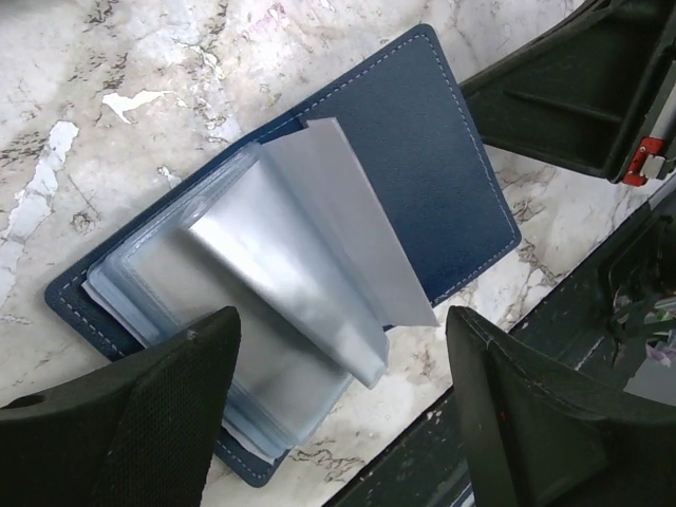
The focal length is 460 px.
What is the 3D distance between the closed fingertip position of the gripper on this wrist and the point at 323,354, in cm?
2.6

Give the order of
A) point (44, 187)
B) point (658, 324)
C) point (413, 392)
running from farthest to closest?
1. point (658, 324)
2. point (413, 392)
3. point (44, 187)

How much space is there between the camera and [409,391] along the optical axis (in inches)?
8.85

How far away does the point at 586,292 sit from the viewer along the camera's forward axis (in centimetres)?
32.4

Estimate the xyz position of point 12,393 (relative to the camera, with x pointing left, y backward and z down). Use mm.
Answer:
(92, -134, 40)

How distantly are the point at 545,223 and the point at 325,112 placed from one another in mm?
193

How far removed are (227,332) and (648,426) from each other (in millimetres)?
110

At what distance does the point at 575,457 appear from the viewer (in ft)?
0.192

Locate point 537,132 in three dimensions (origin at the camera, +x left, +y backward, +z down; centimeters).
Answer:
(-8.8, -19.8, -5.4)

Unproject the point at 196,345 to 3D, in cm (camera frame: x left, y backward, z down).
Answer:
(3.3, -11.1, 2.2)

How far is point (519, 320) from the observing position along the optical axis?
27.6 centimetres

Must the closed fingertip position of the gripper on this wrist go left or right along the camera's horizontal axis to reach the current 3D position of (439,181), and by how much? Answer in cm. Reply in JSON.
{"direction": "right", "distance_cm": 3.9}

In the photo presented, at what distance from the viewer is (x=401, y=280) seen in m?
0.166

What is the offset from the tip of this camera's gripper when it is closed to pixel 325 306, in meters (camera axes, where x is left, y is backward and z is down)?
(0.006, -0.009, -0.002)

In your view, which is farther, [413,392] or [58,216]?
[413,392]

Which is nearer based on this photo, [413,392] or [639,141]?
[639,141]

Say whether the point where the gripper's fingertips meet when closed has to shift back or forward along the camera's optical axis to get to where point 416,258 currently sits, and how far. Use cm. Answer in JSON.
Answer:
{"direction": "forward", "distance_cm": 3.9}

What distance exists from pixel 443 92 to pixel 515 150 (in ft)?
0.175

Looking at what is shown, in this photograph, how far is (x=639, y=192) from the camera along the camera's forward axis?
369 mm

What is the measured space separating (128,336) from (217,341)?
37mm

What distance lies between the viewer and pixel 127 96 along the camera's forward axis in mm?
147

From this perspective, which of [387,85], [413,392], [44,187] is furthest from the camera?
[413,392]

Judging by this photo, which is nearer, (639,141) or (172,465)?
(172,465)

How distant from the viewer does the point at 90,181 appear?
0.467 ft

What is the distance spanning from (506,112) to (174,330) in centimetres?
16.1

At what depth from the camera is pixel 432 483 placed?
0.238 metres

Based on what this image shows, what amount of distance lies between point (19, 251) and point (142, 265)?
1.30 inches
